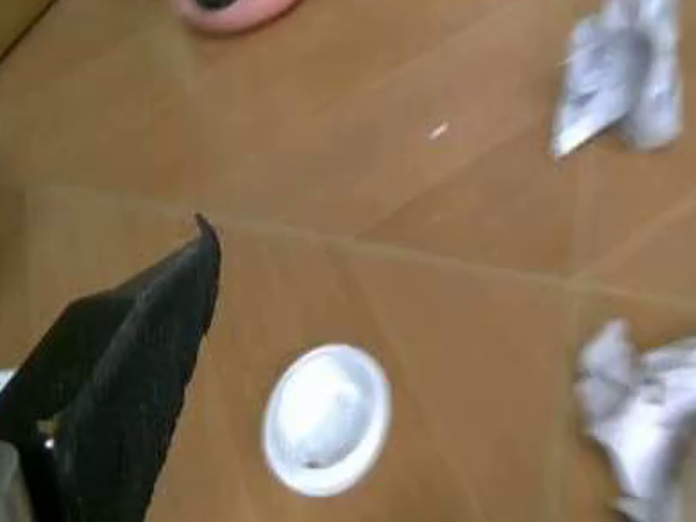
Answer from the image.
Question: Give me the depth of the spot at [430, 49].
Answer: 64.1 centimeters

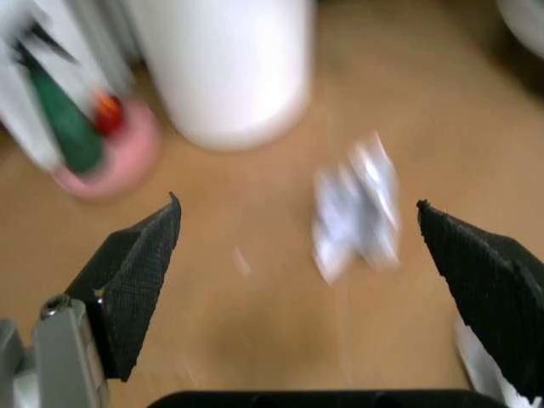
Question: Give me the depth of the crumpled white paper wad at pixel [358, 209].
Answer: 37.0 centimeters

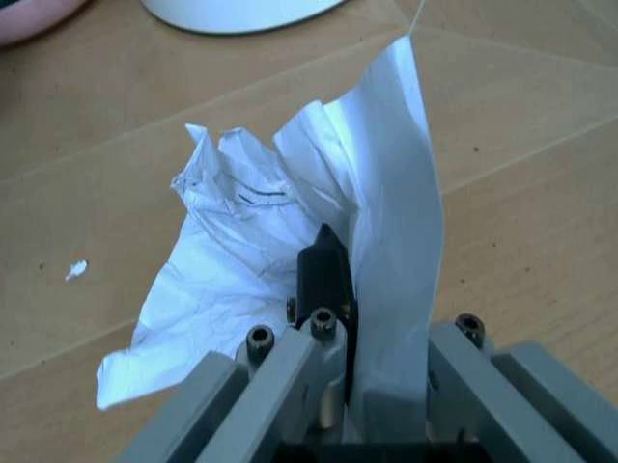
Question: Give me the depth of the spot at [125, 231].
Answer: 23.3 centimeters

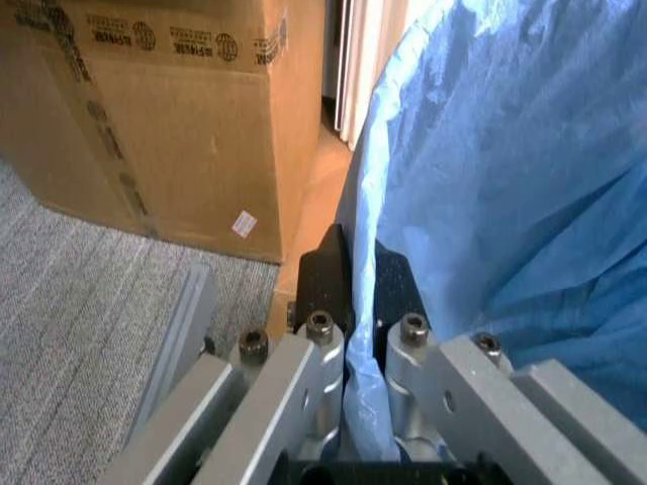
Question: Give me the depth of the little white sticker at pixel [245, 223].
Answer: 56.6 centimeters

